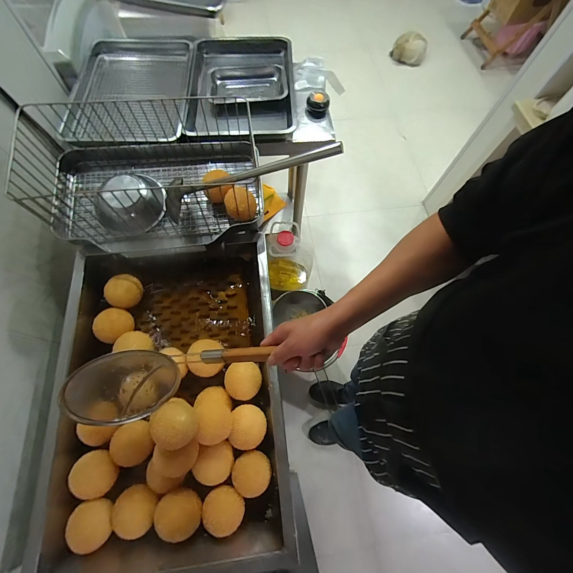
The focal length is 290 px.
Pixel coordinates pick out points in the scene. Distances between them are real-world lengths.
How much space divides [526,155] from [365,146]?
1.876m

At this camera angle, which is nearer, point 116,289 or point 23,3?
point 116,289

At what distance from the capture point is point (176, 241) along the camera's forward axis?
2.377 ft

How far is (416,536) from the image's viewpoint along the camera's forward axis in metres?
1.098

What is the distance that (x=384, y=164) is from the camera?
6.216 ft

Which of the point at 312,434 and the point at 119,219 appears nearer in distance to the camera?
the point at 119,219

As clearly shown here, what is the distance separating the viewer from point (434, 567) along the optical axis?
1.043 meters

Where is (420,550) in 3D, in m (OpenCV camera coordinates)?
(0.503, 0.995, 1.074)

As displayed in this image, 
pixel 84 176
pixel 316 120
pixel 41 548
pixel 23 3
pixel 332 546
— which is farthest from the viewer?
pixel 23 3

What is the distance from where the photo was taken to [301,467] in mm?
1190

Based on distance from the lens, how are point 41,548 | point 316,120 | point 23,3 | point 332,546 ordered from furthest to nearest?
point 23,3, point 332,546, point 316,120, point 41,548

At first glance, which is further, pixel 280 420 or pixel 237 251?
pixel 237 251

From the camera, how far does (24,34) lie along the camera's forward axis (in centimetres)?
76.5

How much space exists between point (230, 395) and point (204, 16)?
1.303 meters

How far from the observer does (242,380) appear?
2.104 feet

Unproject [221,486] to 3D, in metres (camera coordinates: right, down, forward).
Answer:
(-0.131, 0.404, 0.577)

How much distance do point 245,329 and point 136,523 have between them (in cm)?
43.0

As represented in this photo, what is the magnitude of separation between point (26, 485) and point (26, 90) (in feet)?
3.472

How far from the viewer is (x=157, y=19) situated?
1047 millimetres

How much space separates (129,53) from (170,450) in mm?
1237

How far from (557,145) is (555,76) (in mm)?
1163

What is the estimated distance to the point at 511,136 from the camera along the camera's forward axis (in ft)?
3.494

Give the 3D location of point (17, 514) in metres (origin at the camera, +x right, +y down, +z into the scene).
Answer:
(-0.552, 0.469, 0.586)
